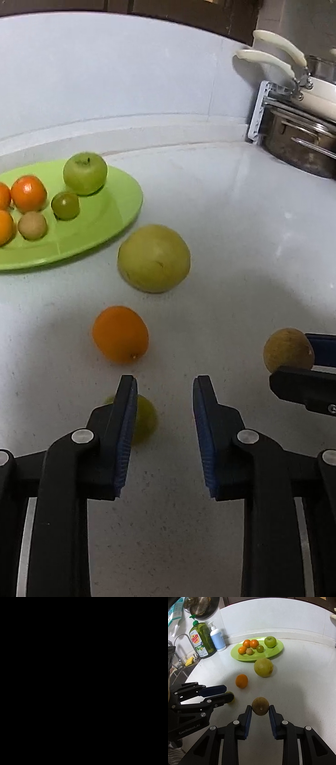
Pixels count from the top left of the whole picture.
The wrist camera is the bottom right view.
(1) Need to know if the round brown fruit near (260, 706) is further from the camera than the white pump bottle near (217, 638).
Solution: no
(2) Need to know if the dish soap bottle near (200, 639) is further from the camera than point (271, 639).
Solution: yes
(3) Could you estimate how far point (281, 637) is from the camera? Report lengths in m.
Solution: 0.371 meters
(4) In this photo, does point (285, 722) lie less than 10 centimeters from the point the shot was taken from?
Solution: yes
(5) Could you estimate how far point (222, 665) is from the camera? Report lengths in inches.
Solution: 11.9 inches
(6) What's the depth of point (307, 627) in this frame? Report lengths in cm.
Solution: 28.6 centimeters
